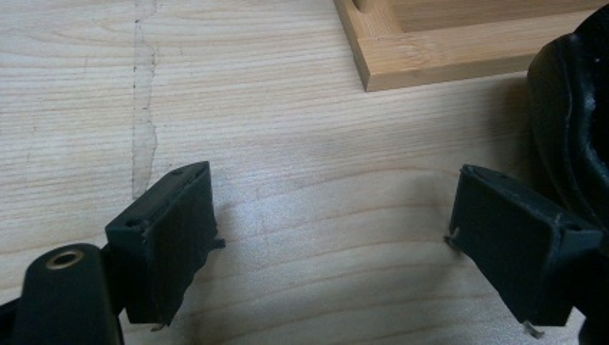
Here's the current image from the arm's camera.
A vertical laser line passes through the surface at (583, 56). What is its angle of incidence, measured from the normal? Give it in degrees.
About 39 deg

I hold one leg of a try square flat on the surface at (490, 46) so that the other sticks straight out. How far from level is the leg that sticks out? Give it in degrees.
About 84 deg

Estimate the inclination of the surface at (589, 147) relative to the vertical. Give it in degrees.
About 41 deg

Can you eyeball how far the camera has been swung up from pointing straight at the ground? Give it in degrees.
About 27 deg

